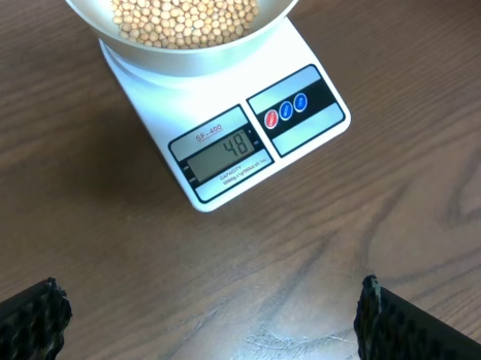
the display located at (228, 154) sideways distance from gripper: right: 11 millimetres
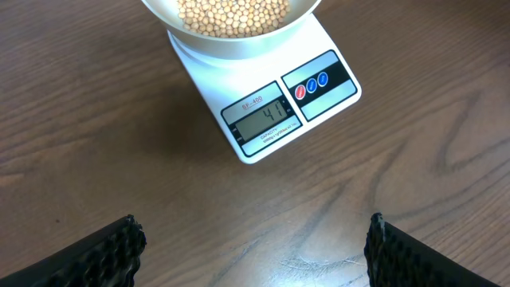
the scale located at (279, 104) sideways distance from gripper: right: 23 millimetres
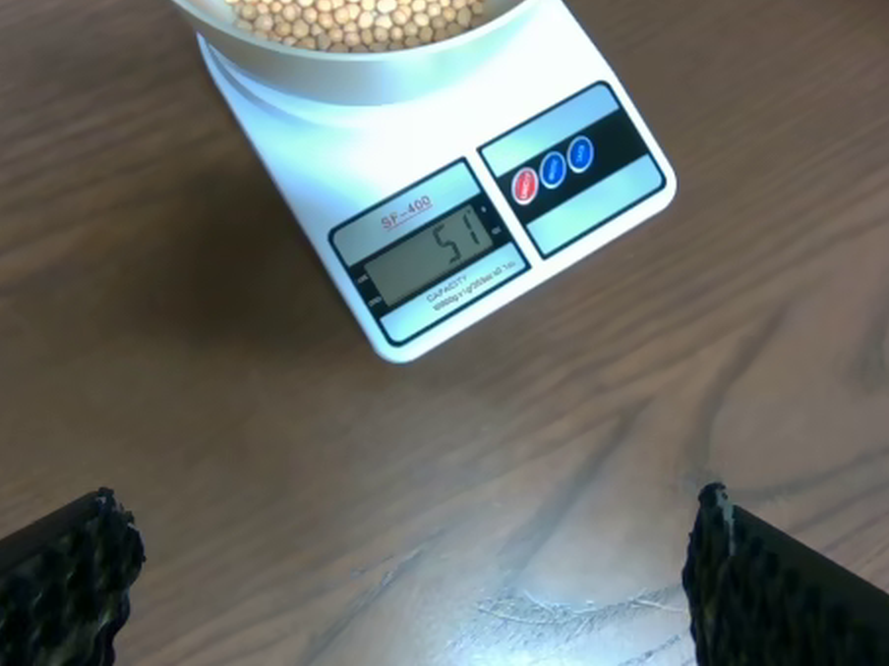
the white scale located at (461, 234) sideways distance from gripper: right: 18 millimetres
